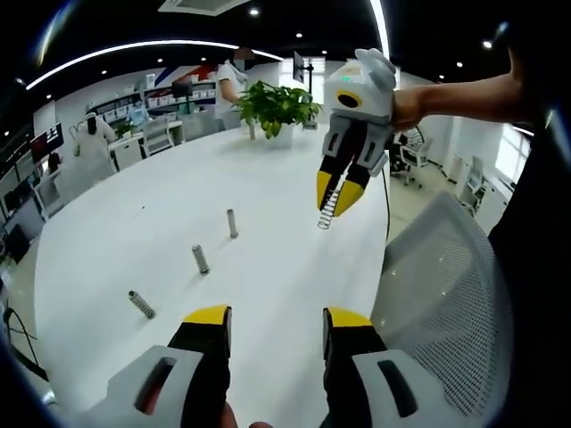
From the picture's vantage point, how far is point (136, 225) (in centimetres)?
37.1

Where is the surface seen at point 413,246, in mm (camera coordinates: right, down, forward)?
(242, 44, 281)

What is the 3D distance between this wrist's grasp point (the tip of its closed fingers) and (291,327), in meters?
0.13

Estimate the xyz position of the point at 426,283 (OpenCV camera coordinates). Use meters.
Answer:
(0.228, 0.096, 0.220)

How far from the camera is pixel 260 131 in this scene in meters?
1.22

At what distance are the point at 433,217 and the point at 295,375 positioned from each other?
31.8 centimetres

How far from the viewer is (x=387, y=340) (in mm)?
210

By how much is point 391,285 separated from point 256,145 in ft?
2.81

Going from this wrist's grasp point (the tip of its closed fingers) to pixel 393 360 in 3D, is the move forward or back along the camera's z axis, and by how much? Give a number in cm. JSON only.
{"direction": "back", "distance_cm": 6.8}

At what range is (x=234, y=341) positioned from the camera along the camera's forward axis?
7.74 inches

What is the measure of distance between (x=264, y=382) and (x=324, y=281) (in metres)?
0.17

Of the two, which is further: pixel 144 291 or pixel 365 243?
pixel 365 243

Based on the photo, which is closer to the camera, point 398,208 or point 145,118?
point 398,208

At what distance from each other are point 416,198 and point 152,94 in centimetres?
664.8

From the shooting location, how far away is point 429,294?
204 millimetres

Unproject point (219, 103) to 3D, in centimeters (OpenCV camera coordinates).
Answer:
(-53.3, -102.5, 133.4)

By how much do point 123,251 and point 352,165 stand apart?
0.45m

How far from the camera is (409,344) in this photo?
17.6 cm

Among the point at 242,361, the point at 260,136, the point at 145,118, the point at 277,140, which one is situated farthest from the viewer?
the point at 145,118

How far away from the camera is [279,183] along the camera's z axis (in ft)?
1.77

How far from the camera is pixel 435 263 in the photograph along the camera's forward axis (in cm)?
21.6

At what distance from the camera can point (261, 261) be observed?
1.004 ft

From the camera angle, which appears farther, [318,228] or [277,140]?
[277,140]

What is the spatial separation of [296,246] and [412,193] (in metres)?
2.87

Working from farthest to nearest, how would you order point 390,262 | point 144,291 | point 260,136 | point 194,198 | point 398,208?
point 398,208 → point 260,136 → point 194,198 → point 390,262 → point 144,291

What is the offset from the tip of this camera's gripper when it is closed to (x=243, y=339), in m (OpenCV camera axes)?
(-0.051, 0.087, 0.085)

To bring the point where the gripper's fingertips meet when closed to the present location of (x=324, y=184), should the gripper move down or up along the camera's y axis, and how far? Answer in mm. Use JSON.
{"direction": "up", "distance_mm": 105}
